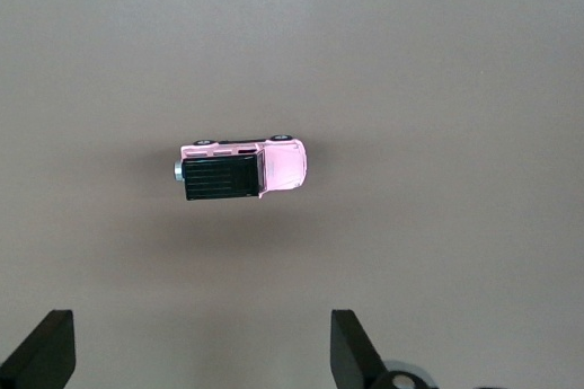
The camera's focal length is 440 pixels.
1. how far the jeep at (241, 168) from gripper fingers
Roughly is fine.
It's 25 centimeters.
